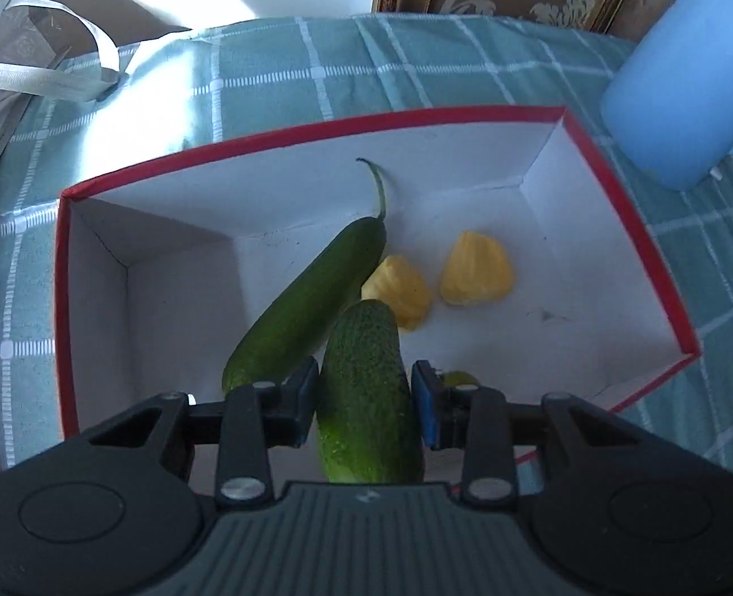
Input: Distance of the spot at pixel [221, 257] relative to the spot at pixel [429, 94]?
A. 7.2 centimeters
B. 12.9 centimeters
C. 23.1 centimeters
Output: C
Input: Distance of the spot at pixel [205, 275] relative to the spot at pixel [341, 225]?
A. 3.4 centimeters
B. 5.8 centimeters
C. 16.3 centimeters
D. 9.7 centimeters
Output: D
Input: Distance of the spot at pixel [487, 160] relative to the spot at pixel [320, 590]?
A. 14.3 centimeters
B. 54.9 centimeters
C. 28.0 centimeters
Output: C
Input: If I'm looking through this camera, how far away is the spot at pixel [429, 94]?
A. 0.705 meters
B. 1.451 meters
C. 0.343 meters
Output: C
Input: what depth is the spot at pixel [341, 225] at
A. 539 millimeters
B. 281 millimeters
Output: B
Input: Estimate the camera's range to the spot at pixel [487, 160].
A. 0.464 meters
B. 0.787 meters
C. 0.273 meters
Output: C
